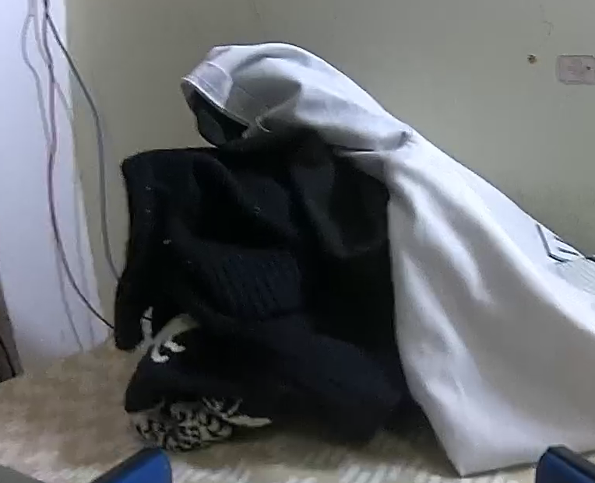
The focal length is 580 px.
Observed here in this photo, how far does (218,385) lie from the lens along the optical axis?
10.99 inches

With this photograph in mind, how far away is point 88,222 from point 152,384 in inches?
18.24

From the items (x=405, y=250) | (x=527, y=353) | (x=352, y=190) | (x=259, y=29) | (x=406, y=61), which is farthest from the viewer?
(x=259, y=29)

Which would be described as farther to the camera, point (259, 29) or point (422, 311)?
point (259, 29)

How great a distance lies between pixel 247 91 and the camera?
0.36 meters

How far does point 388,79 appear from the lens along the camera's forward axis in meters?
0.50

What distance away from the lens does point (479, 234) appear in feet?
0.91

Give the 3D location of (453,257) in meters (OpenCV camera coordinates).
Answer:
(0.075, 0.007, 0.274)

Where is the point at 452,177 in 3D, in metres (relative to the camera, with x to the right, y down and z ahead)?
(0.084, -0.036, 0.309)

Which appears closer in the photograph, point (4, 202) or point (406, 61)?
point (406, 61)

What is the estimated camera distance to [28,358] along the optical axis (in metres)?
0.61

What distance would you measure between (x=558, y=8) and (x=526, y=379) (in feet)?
1.11

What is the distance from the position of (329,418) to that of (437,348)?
2.39 inches

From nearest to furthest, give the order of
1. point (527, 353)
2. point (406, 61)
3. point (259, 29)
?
1. point (527, 353)
2. point (406, 61)
3. point (259, 29)

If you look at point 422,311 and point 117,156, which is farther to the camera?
point 117,156

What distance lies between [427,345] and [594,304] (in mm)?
85

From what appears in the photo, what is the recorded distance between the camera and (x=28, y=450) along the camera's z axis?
313 mm

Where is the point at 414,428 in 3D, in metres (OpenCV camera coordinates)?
(0.059, 0.096, 0.282)

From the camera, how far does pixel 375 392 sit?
26.3cm

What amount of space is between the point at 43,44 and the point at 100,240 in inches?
10.09

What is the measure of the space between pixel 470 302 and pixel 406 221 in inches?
2.15

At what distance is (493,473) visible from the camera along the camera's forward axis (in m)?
0.23

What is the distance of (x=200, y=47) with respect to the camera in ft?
1.91
